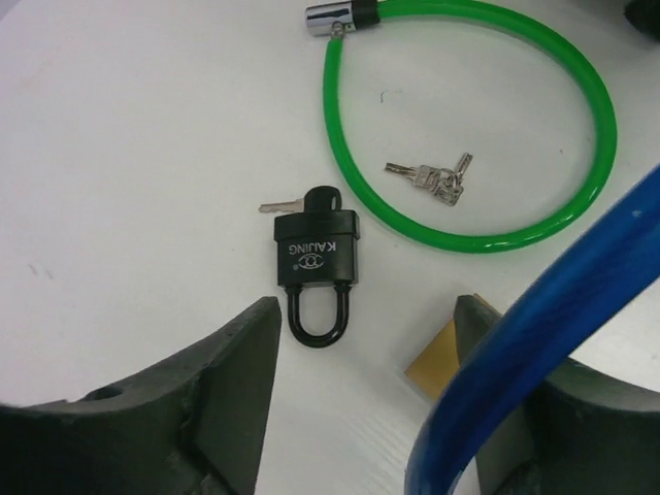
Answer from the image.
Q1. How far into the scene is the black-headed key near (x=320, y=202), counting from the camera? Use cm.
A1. 32.1 cm.

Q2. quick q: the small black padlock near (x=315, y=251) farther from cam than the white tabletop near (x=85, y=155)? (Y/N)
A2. N.

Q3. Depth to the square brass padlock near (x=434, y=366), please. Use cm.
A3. 26.1 cm.

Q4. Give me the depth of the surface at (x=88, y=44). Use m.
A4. 0.441 m.

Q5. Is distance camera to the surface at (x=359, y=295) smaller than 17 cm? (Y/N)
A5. N.

